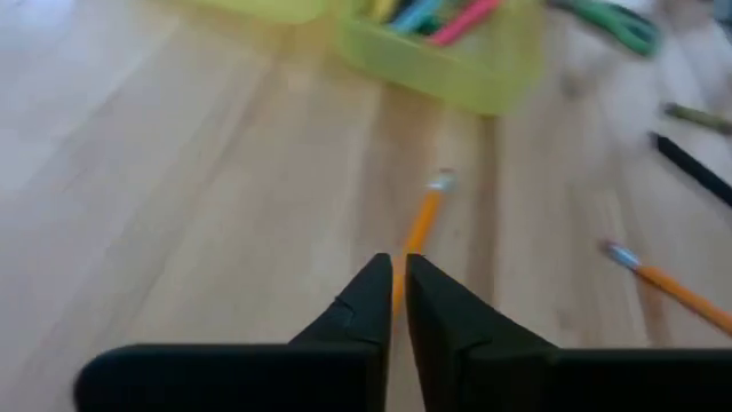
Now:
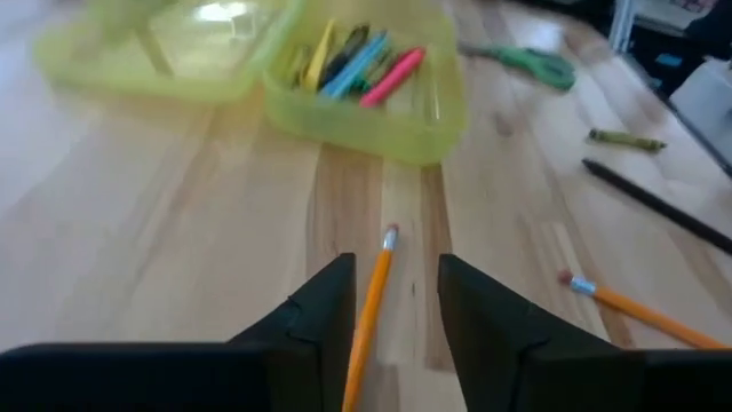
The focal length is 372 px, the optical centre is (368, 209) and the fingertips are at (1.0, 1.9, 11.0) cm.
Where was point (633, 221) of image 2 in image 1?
[689, 201]
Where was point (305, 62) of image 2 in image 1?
out of view
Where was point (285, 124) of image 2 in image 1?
[351, 56]
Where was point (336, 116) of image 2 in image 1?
[405, 52]
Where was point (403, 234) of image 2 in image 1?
[454, 178]
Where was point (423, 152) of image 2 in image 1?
[485, 102]
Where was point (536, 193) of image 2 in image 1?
[593, 159]
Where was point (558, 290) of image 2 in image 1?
[599, 258]
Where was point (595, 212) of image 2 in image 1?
[651, 186]
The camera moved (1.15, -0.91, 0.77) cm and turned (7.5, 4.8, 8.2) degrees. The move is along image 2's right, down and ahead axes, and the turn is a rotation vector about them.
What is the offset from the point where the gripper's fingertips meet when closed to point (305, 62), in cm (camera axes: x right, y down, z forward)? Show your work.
Match in image 1: out of view, so can't triangulate
Depth ≈ 31.2 cm
Right of the camera = (x - centre x) × depth / focal length = (305 - 368) × 31.2 / 372 = -5.3 cm
Down from the camera = (y - centre y) × depth / focal length = (62 - 209) × 31.2 / 372 = -12.3 cm
From the fingertips = (right, down, depth) - fingertips = (-5.3, -12.3, 31.2) - (1.0, 1.9, 11.0) = (-6.3, -14.2, 20.2) cm
If I closed now, would that point be between the fingertips? no
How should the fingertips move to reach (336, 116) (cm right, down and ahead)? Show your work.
Match in image 1: (405, 52)
Lens distortion: small
Without the rotation = (405, 52) rotated by (-7.5, -4.8, -8.2) degrees = (355, 106)
Shift in x = 355 - 336 = 19 px
Pixels from centre = 355 - 368 = -13 px
Depth = (focal length × move right - pixels from centre × move ahead) / shift = (372 × 1.15 - (-13) × 0.77) / 19 = (427.8 - (-10.01)) / 19 = 437.81 / 19 = 23.0 cm
Right of the camera = (x - centre x) × depth / focal length = (336 - 368) × 23.0 / 372 = -2.0 cm
Down from the camera = (y - centre y) × depth / focal length = (116 - 209) × 23.0 / 372 = -5.8 cm
From the fingertips = (right, down, depth) - fingertips = (-2.0, -5.8, 23.0) - (1.0, 1.9, 11.0) = (-3.0, -7.7, 12.0) cm
If I closed now, would that point be between the fingertips? no
